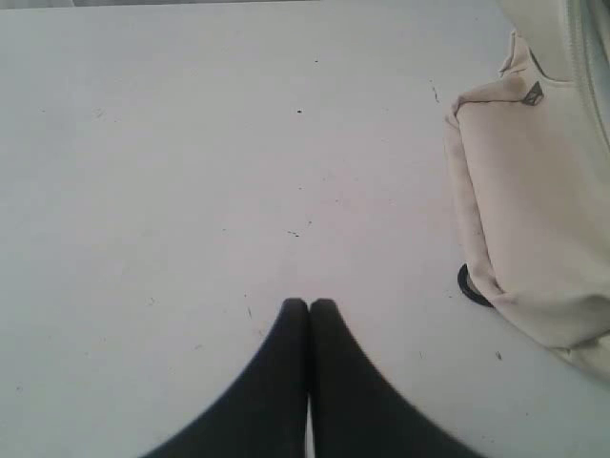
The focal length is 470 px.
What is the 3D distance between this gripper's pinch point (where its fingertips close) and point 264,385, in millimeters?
43

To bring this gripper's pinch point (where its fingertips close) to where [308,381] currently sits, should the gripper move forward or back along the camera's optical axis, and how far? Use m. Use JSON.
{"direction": "back", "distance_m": 0.027}

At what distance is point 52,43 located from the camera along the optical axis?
60.2 cm

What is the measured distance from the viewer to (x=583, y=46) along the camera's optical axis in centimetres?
19.2

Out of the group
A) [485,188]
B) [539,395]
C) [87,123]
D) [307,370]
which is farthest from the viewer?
[87,123]

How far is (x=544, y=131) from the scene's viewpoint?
0.354 meters

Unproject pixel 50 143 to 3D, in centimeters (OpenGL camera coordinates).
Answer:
(-23.3, 5.9, -43.5)

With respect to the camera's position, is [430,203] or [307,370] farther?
[430,203]

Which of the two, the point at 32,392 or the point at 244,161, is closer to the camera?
the point at 32,392

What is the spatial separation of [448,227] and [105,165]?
288 mm

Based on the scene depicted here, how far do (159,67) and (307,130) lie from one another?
0.218 meters

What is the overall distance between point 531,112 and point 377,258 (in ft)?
0.602

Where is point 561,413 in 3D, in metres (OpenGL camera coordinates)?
(0.129, -0.102, -0.237)

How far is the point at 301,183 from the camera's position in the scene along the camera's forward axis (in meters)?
0.377

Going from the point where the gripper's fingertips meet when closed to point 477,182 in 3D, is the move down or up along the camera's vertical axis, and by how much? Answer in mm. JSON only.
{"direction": "up", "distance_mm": 50}

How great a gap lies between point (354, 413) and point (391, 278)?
239 mm

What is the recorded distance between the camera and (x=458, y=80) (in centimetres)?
49.0

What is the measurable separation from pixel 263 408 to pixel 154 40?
23.78 inches

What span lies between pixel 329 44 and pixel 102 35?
29.6 cm

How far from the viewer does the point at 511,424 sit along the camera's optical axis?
234 millimetres

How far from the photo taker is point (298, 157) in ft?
1.323

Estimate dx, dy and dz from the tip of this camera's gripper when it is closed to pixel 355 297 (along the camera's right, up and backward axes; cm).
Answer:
(3.0, -2.4, -17.3)

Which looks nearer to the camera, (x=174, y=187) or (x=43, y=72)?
(x=174, y=187)

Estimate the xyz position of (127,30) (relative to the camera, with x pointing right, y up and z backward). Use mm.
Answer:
(-233, 235, -624)

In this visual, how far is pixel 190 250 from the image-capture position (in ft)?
1.078

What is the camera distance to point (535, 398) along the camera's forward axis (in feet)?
0.797

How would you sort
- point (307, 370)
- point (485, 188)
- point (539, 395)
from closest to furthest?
point (307, 370)
point (539, 395)
point (485, 188)
